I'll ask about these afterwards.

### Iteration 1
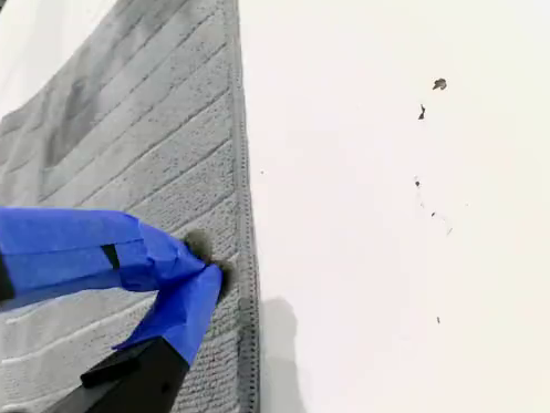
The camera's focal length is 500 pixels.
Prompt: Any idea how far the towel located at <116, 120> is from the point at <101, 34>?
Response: 11.7 cm


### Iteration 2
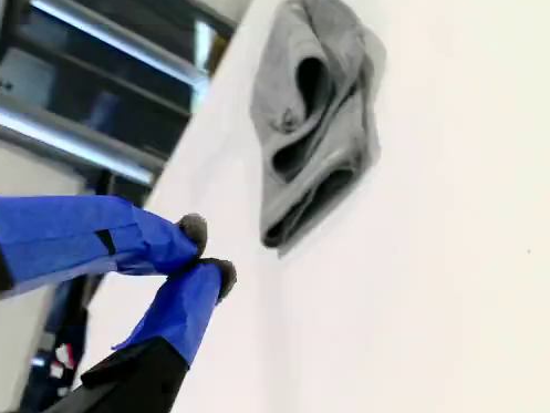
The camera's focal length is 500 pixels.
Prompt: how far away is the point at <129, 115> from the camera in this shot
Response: 294.9 cm

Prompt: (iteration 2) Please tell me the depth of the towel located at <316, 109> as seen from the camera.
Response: 34.7 cm

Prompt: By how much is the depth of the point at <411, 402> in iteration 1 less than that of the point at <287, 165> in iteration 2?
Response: 26.0 cm

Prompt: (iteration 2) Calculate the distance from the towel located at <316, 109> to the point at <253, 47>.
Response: 35.5 cm

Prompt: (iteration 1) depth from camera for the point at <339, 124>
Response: 15.9 cm

